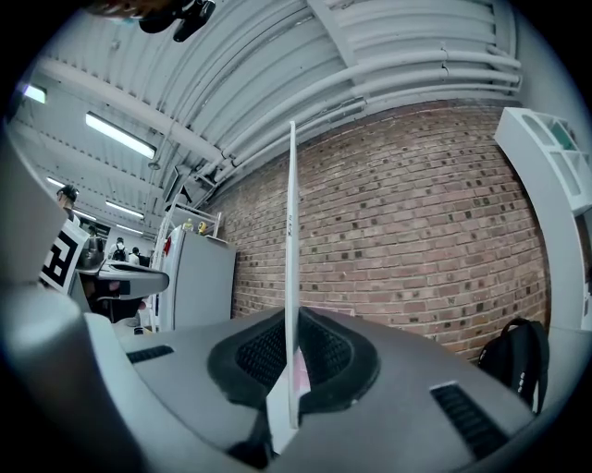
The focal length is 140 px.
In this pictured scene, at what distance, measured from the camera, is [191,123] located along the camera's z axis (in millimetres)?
1264

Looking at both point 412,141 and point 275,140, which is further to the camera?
point 275,140

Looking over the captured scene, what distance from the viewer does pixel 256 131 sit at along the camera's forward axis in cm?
117.4

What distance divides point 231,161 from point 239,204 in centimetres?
56.7

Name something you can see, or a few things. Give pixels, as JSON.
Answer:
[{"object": "notebook", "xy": [292, 269]}]

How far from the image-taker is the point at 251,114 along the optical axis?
1.288 meters

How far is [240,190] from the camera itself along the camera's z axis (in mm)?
1750

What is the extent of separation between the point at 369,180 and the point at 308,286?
0.803 m

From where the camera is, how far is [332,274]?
2.639ft

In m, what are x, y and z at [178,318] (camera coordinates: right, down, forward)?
(-0.848, 0.586, 0.735)

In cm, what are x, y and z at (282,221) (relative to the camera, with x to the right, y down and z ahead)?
(-12.6, -12.7, 114.9)

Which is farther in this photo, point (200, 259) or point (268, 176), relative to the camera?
point (268, 176)

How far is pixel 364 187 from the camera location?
0.837 m

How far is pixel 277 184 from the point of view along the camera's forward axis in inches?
52.89

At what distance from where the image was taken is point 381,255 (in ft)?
2.247

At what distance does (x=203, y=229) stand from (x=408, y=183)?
1.594 m

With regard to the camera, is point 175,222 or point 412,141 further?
point 175,222

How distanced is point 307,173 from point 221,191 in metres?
1.732
